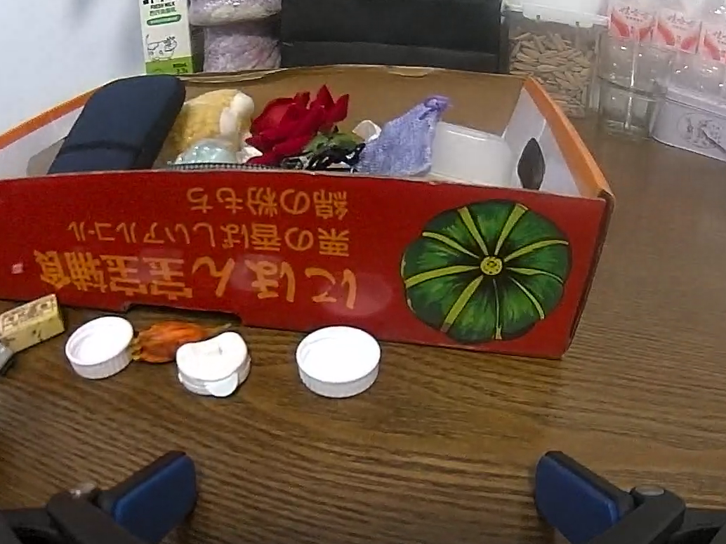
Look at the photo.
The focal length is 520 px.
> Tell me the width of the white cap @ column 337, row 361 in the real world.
Something like 2.9 centimeters.
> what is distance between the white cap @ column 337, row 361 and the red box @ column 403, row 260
I get 4.3 centimeters.
